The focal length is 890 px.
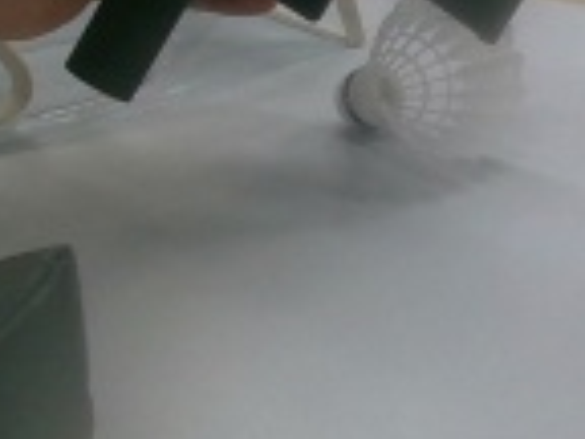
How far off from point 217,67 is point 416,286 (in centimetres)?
21.7

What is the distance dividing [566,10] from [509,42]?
0.211 meters

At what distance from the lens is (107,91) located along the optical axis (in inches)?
11.57

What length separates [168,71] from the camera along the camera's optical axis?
44.4 centimetres

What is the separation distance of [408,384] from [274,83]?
228 mm

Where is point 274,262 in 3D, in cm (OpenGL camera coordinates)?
(-0.5, -1.3, -28.3)

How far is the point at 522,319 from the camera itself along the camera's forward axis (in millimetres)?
246

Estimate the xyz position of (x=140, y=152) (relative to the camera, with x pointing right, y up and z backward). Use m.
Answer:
(-0.059, 0.027, -0.364)

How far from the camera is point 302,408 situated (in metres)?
0.221

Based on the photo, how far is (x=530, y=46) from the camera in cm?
45.3

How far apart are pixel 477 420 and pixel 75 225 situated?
16.2 cm

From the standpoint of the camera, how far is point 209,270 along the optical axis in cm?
28.3

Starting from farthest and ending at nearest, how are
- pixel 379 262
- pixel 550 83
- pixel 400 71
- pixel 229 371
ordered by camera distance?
1. pixel 550 83
2. pixel 400 71
3. pixel 379 262
4. pixel 229 371

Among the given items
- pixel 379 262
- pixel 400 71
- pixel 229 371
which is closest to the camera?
pixel 229 371

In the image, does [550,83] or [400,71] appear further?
[550,83]

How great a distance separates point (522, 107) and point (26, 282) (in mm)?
326

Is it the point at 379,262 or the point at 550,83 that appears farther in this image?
the point at 550,83

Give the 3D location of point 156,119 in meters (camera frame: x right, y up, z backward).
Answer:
(-0.056, 0.043, -0.391)

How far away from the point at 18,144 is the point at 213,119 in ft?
0.256

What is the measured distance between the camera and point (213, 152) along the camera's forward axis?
36.0 cm

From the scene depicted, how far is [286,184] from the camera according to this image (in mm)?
330

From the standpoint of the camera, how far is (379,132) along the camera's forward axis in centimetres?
36.5

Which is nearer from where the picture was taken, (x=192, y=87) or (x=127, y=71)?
(x=127, y=71)
